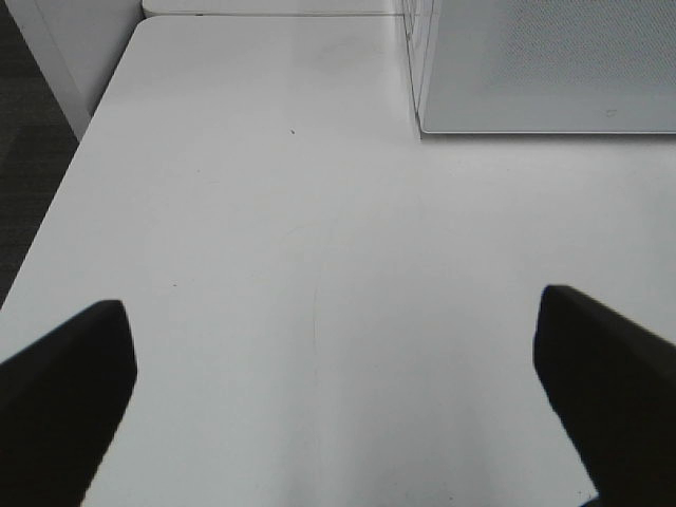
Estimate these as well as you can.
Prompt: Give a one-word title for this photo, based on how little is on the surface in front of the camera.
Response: Emptiness

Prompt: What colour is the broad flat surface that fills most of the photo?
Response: White or pale grey

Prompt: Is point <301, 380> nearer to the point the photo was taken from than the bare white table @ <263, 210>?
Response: yes

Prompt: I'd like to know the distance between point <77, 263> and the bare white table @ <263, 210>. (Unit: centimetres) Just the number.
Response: 16.2

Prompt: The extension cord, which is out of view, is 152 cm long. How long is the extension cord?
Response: The extension cord is 152 cm long.

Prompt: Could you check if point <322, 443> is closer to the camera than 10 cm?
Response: no

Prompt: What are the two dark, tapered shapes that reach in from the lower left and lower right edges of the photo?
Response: Gripper fingers

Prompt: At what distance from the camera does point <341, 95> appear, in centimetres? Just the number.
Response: 59.0

